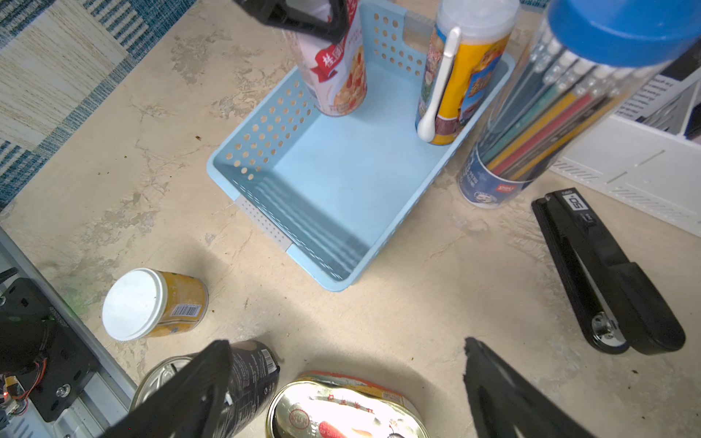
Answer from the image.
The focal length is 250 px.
[request] How much should the hand move in the plane perpendicular to the gripper's axis to point right at the pink-labelled can at (x=332, y=64)? [centimetres]
[reply] 1.3 left, 10.3 up
[request] how far do the fingers have to go forward to get to the light blue basket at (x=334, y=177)
[centimetres]
[reply] 27.1
[request] how far is the pink-labelled can at (x=332, y=64) in front of gripper along the direction its pointing
[centimetres]
[reply] 17.2
[request] The orange-yellow can at (x=154, y=304), left or right of the fingertips, and how much? [centimetres]
[reply] 19.5 left
[request] can u tell if the light blue basket is left or right of gripper
[reply] left
